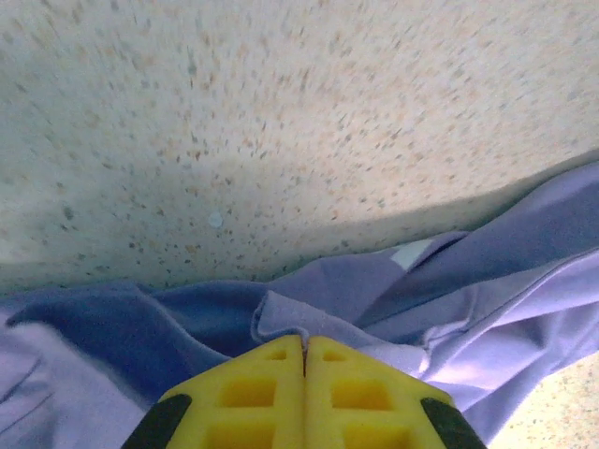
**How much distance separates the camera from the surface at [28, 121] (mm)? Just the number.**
149

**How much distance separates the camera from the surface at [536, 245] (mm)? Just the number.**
238

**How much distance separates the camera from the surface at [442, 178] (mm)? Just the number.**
222

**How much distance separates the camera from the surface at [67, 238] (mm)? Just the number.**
160

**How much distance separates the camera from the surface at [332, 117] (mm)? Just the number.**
193

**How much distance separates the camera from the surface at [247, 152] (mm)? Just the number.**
181

